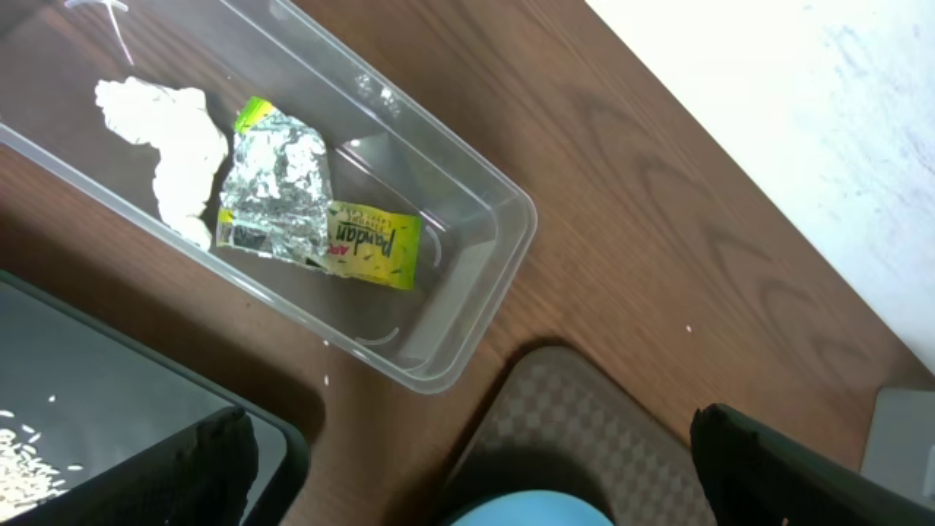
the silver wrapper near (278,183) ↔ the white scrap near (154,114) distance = 7.6 centimetres
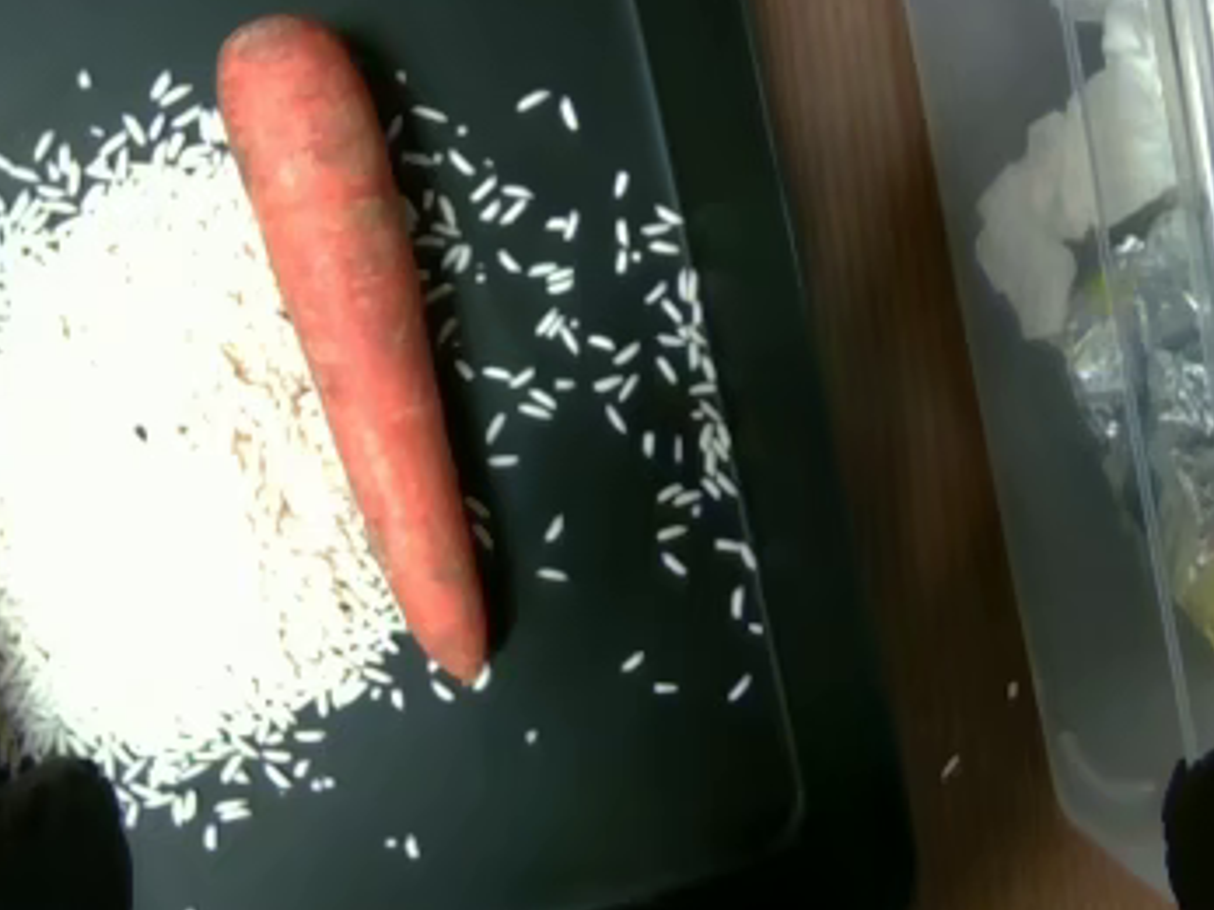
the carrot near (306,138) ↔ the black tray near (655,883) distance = 18.3 centimetres
